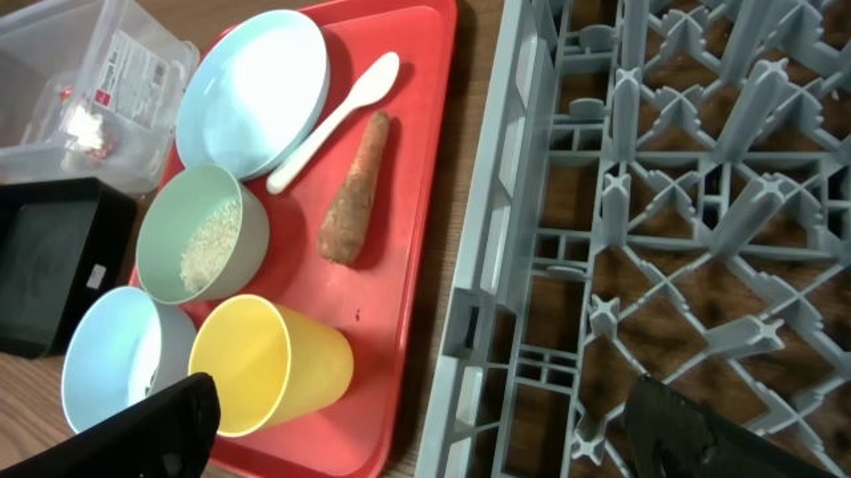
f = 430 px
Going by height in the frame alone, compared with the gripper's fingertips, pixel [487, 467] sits lower.
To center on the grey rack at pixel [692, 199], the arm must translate right.
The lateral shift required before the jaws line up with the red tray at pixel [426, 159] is 0.2 centimetres right.
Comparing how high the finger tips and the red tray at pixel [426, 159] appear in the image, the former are lower.
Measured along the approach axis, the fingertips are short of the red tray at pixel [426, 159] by 23.5 centimetres.
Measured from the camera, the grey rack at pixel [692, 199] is 23.6 centimetres away.
